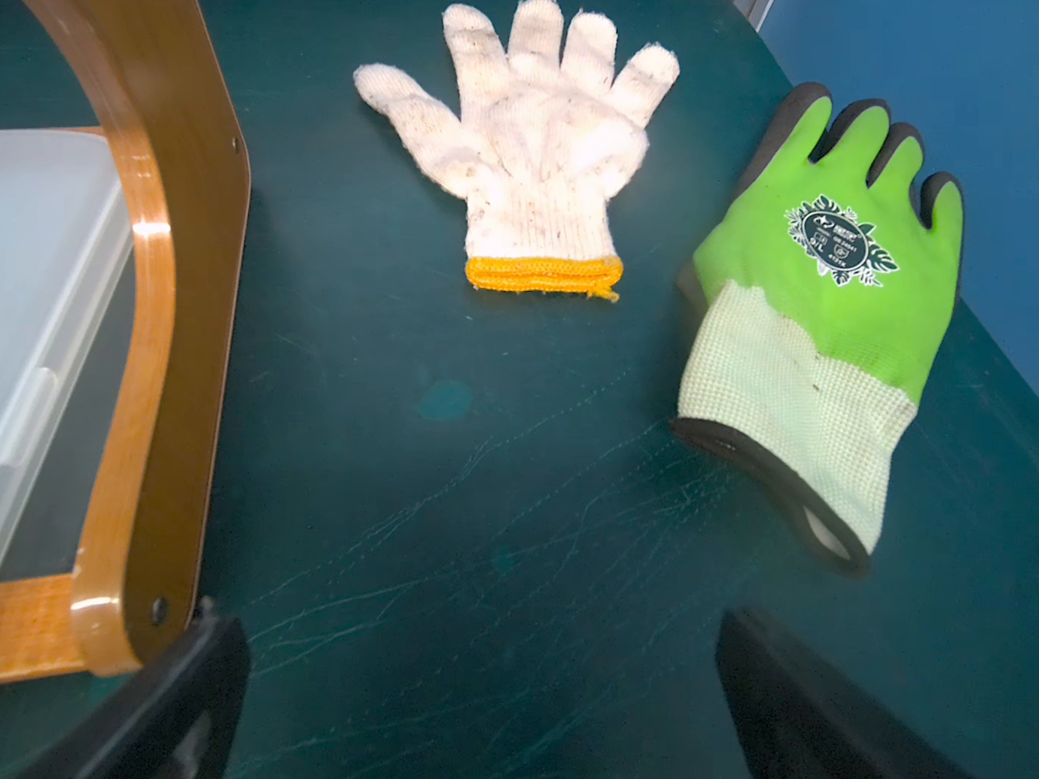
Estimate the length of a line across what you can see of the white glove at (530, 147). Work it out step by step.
True size ≈ 14.4 cm
Edges: (366, 102), (632, 175)
Size in pixels = √((632 − 366)² + (175 − 102)²) = 276 px
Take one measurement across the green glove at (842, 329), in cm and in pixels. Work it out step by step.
True size ≈ 9.7 cm
Edges: (698, 282), (933, 359)
Size in pixels = √((933 − 698)² + (359 − 282)²) = 247 px
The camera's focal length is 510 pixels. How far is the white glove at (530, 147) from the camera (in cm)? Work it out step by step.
Depth = focal length × true size ÷ size in pixels = 510 × 14.4 ÷ 276 = 26.6 cm
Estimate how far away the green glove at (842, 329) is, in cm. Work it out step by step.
Depth = focal length × true size ÷ size in pixels = 510 × 9.7 ÷ 247 = 20.0 cm
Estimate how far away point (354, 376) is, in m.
0.190
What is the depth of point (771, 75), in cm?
33.4
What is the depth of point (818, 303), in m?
0.202
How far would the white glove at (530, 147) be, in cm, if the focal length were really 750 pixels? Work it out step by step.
Depth = focal length × true size ÷ size in pixels = 750 × 14.4 ÷ 276 = 39.1 cm
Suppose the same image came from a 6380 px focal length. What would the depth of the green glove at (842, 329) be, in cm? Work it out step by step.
Depth = focal length × true size ÷ size in pixels = 6380 × 9.7 ÷ 247 = 250.6 cm
